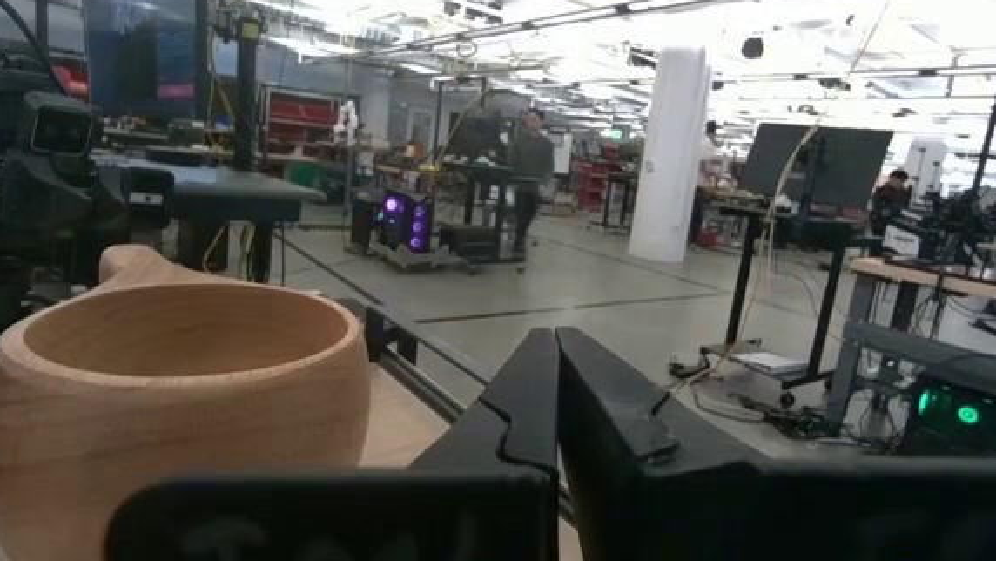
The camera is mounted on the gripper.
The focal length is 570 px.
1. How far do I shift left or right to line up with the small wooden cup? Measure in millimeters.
left by 84
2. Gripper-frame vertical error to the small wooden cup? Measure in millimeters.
down by 14
